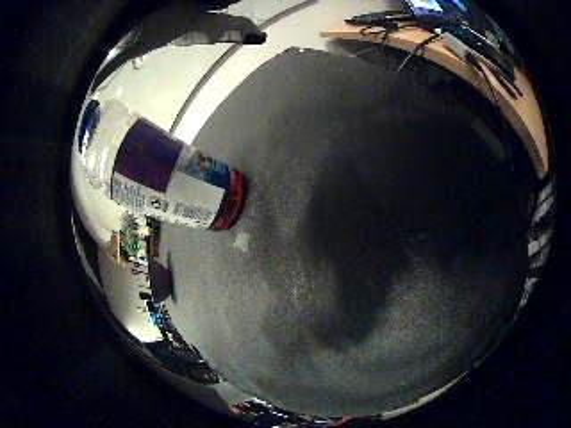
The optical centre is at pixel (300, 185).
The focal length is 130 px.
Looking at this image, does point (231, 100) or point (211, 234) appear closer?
point (211, 234)

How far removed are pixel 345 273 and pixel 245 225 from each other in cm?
9.3

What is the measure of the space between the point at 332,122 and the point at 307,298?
13.3cm

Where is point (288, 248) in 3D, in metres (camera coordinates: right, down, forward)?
(-0.013, 0.046, 0.087)

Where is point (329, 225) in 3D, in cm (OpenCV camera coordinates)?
(1.3, 2.6, 7.8)

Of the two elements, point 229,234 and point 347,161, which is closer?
point 347,161

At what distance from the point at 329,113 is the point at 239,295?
18.4cm

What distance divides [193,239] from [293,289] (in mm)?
182

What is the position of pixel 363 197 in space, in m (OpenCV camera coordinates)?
(0.032, 0.009, 0.074)

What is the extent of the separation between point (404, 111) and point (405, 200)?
0.068m

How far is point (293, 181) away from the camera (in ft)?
0.353

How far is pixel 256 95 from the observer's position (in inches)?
9.65

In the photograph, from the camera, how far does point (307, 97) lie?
0.147m

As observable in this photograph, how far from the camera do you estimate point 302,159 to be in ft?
0.365

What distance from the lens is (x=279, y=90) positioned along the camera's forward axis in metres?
0.197

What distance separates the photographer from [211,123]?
37.7cm

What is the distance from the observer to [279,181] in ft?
0.377

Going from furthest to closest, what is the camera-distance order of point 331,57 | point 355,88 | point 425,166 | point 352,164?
point 331,57
point 355,88
point 352,164
point 425,166

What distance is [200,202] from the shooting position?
0.260ft

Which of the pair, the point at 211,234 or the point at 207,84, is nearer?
the point at 211,234

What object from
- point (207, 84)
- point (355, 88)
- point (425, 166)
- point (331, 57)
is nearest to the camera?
point (425, 166)

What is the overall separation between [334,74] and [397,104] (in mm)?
103

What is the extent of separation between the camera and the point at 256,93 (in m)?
0.253
